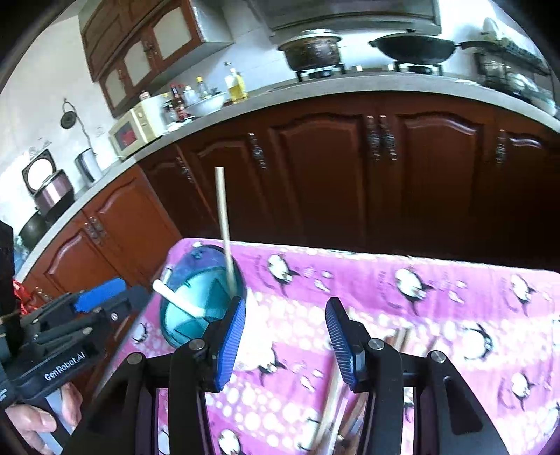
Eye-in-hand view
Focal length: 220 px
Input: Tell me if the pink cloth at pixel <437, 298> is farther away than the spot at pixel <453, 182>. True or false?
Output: false
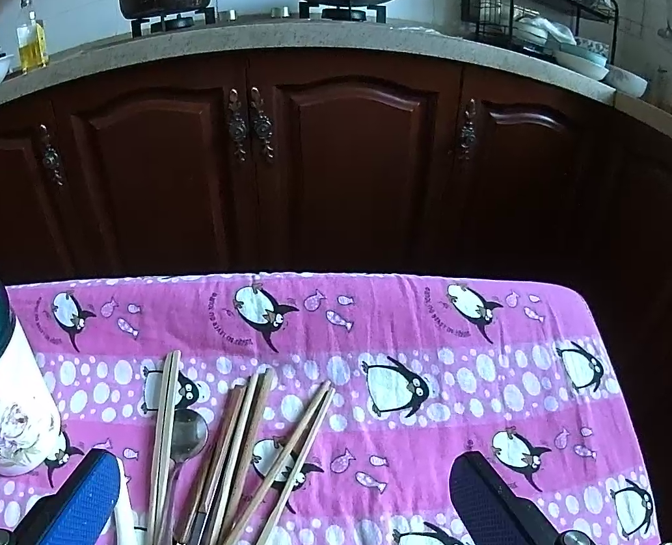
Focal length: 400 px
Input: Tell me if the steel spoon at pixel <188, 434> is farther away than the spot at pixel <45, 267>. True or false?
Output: false
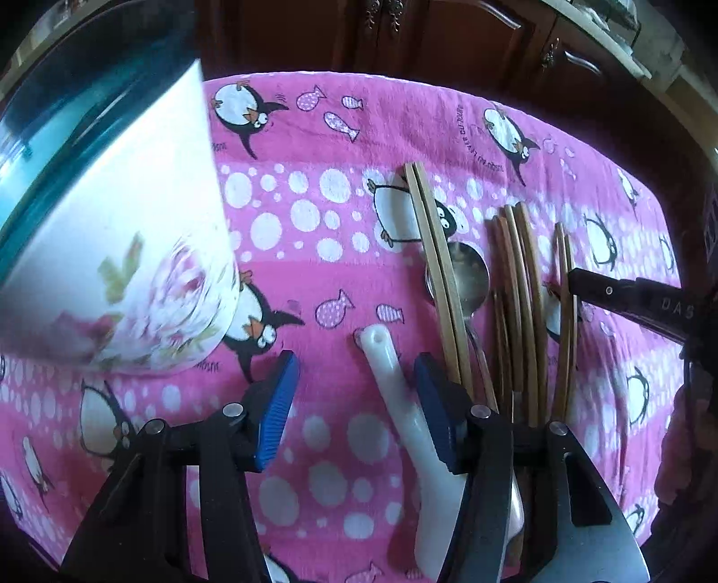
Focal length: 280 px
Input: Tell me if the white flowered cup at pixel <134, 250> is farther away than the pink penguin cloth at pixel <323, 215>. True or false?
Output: false
